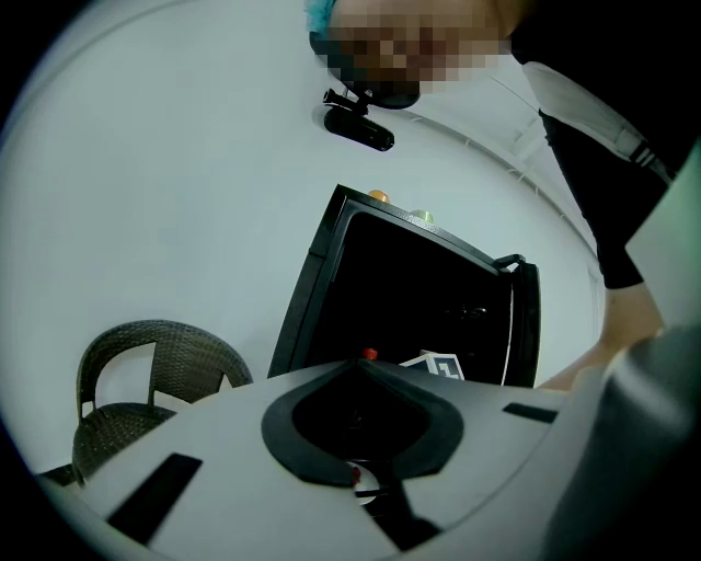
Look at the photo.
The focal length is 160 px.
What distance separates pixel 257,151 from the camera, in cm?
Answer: 77.7 centimeters
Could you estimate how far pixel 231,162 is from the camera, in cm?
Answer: 63.8 centimeters
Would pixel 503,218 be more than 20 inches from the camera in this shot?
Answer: Yes
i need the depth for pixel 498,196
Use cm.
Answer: 108.9 centimeters
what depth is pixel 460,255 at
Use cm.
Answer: 24.2 centimeters
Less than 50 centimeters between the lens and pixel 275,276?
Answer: No
